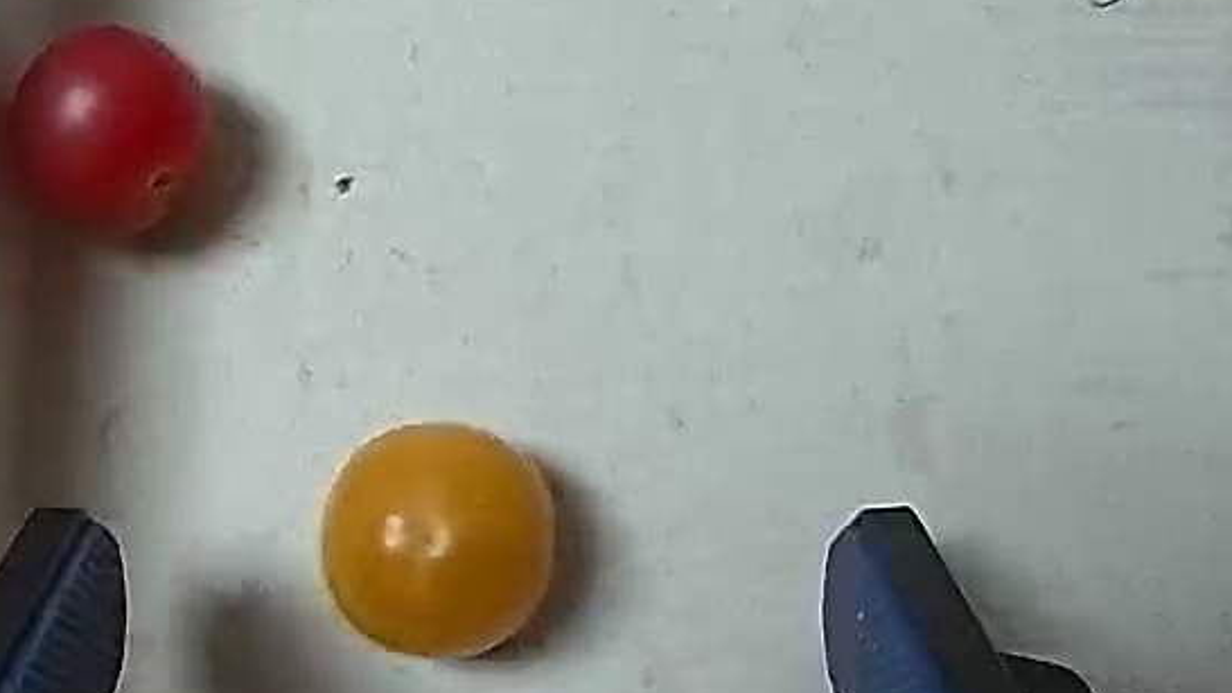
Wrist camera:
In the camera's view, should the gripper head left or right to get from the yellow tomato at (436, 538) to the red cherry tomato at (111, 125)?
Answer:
left
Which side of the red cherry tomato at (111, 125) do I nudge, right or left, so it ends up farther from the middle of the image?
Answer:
right
